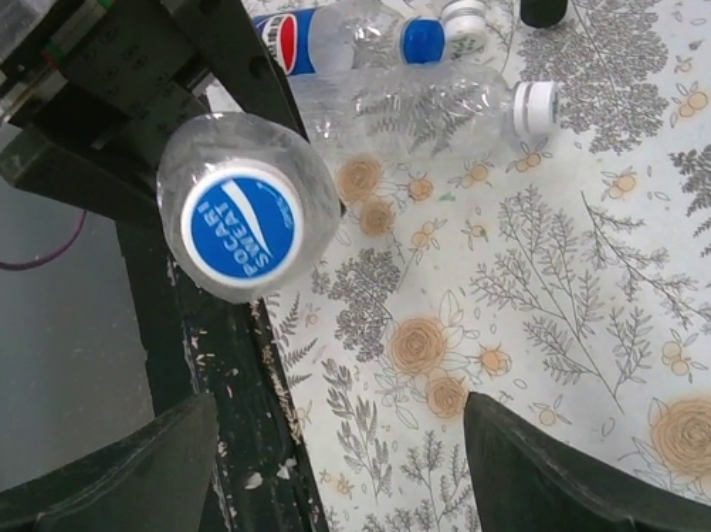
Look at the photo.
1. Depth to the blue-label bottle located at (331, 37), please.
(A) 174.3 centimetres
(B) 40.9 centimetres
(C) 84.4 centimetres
B
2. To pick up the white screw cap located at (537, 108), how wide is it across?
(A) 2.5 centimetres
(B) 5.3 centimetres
A
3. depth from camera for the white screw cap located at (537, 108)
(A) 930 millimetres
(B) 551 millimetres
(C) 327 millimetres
C
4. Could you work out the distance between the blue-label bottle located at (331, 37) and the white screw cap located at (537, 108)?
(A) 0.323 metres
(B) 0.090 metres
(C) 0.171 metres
C
